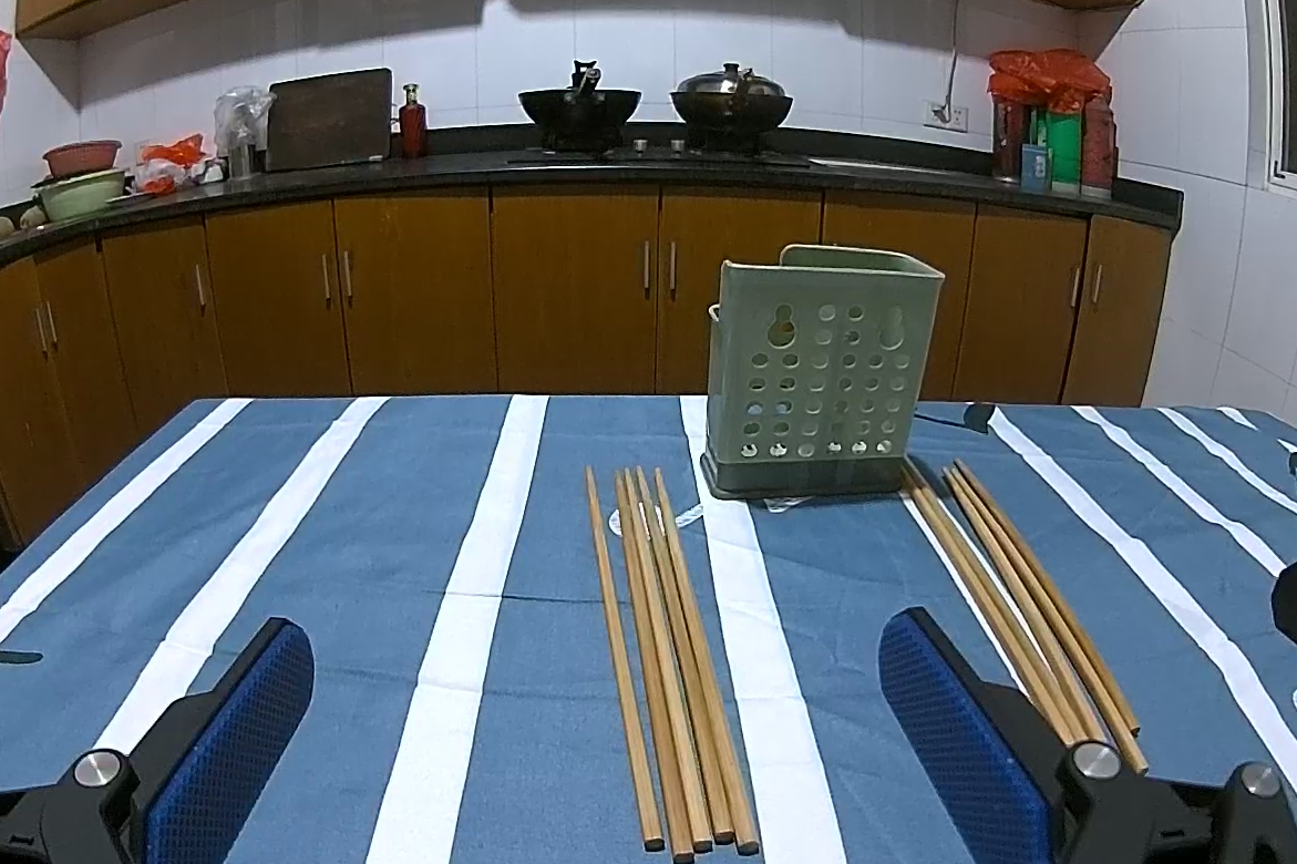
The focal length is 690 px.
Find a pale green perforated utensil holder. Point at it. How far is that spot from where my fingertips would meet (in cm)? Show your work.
Where the fingertips would meet: pixel (595, 602), depth ≈ 13.1 cm
Pale green perforated utensil holder: pixel (817, 337), depth ≈ 37.1 cm
Forward = object depth - fingertip depth = 37.1 - 13.1 = 24.0 cm
Right of the fingertips ≈ 12.5 cm
Down from the fingertips ≈ -8.4 cm
Distance = sqrt(forward^2 + right^2 + down^2) = sqrt(24.0^2 + 12.5^2 + (-8.4)^2) = 28.3 cm
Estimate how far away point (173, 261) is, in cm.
152.7
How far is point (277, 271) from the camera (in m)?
1.546
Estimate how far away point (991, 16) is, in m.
1.714
